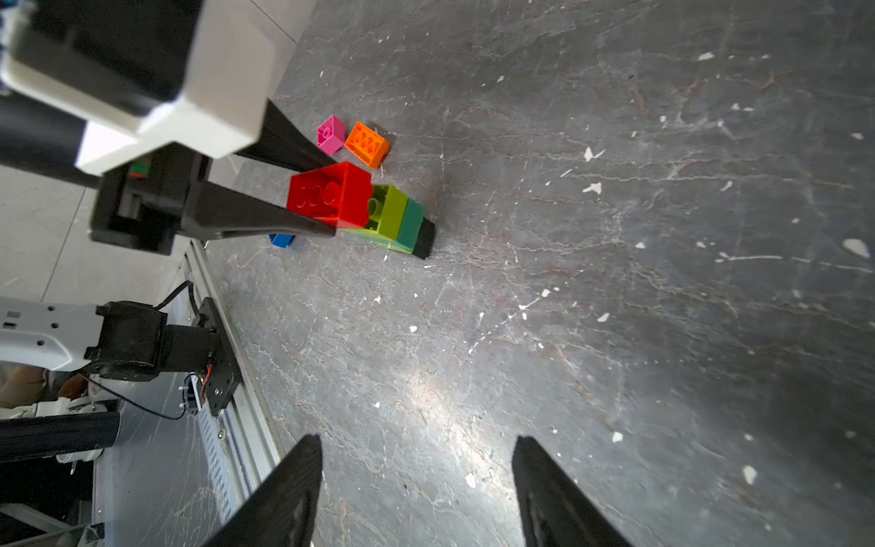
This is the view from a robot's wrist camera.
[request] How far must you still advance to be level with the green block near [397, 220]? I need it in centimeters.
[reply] The green block near [397, 220]: 15.0 cm.
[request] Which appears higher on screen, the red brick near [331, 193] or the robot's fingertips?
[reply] In the 2D image, the red brick near [331, 193] appears higher than the robot's fingertips.
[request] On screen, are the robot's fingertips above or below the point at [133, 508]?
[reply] The robot's fingertips appear above the point at [133, 508] in the camera image.
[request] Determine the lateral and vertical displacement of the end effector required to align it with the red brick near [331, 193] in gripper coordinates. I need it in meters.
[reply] The in-plane displacement from the gripper axis to the red brick near [331, 193] amounts to 0.056 m left and 0.045 m up.
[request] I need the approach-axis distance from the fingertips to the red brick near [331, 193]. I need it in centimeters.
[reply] About 12.3 cm.
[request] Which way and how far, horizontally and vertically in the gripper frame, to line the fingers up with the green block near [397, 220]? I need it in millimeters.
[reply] The in-plane displacement from the gripper axis to the green block near [397, 220] amounts to 20 mm left and 21 mm up.
